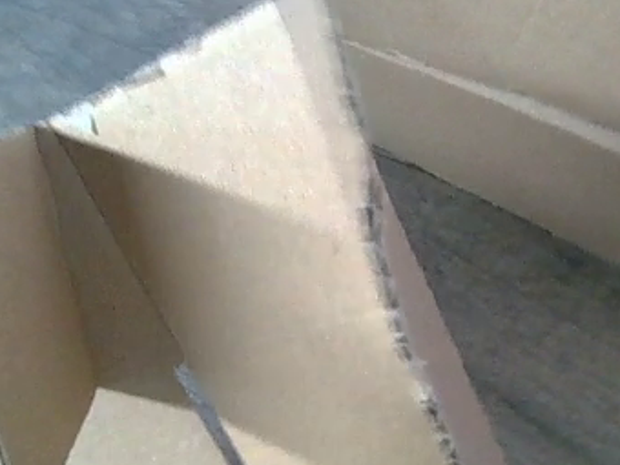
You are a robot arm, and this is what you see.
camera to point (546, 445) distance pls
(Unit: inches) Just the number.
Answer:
8.8
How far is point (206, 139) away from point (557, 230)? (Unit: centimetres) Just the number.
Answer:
18.6
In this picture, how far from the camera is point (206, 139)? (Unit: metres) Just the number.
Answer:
0.126
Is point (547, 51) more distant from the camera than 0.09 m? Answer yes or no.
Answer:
yes
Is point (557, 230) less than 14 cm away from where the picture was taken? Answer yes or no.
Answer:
no
